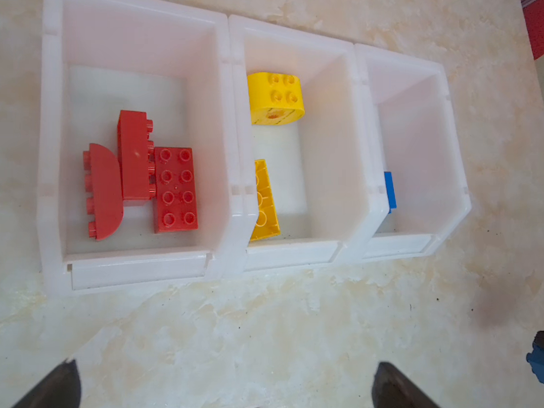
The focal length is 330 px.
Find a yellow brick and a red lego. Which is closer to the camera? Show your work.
Yellow brick: at (276, 100), depth ≈ 28.8 cm
Red lego: at (175, 207), depth ≈ 26.2 cm
Depths: 26.2 < 28.8
Answer: red lego
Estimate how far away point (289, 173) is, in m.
0.332
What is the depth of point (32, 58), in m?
0.261
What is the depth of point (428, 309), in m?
0.375
